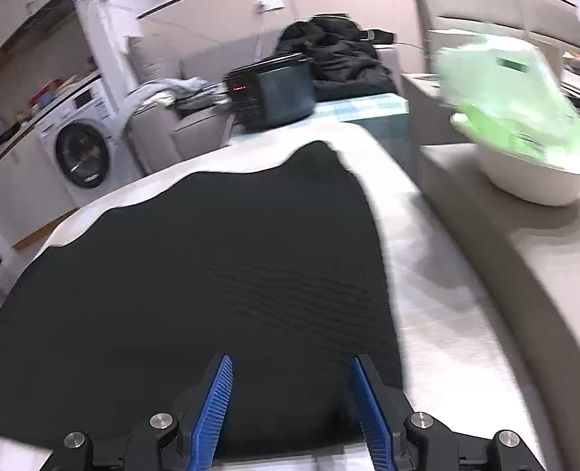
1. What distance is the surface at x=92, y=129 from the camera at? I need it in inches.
It's 67.7 inches away.
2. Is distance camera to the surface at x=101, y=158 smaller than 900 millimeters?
No.
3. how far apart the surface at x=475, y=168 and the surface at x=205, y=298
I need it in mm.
About 250 millimeters, straight-line.
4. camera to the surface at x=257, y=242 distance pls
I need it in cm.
27.0 centimeters or so.
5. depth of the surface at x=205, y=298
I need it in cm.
Approximately 23.2 centimeters.
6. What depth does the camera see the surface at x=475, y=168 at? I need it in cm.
22.5 centimeters.
